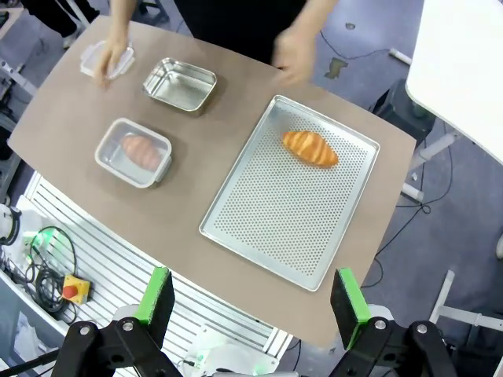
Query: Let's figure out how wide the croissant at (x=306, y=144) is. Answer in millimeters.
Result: 67 millimetres
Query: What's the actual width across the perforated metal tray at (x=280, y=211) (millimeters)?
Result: 307 millimetres
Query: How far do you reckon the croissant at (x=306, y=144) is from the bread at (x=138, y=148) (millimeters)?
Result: 406 millimetres
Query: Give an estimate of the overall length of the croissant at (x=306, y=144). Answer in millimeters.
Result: 133 millimetres
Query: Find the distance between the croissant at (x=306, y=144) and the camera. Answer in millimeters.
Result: 644 millimetres
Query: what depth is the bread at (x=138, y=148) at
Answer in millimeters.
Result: 657 millimetres
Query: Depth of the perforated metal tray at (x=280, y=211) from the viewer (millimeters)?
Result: 661 millimetres
